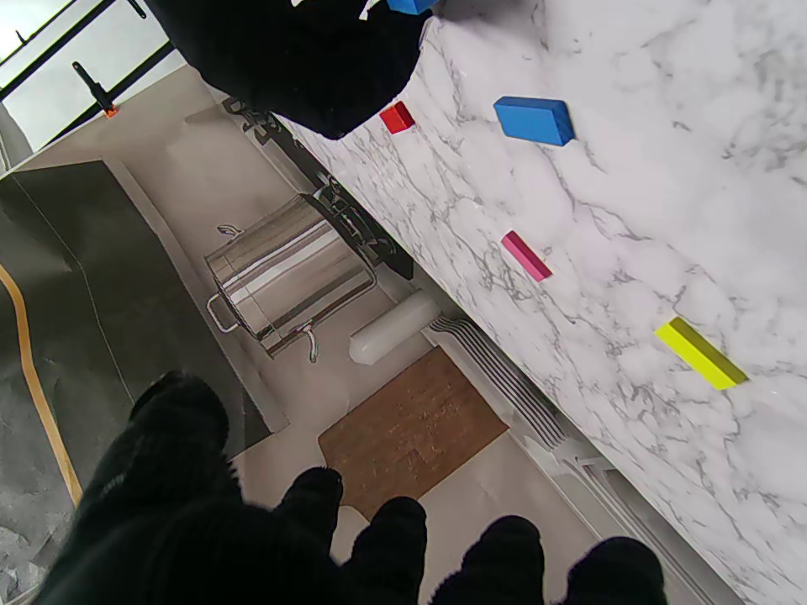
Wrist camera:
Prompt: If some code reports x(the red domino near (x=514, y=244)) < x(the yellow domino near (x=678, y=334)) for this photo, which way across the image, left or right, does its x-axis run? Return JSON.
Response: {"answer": "right"}

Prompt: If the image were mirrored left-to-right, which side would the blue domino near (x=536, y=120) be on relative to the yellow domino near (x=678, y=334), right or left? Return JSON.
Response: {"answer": "right"}

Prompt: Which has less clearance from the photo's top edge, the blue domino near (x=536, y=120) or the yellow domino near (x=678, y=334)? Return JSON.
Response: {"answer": "the blue domino"}

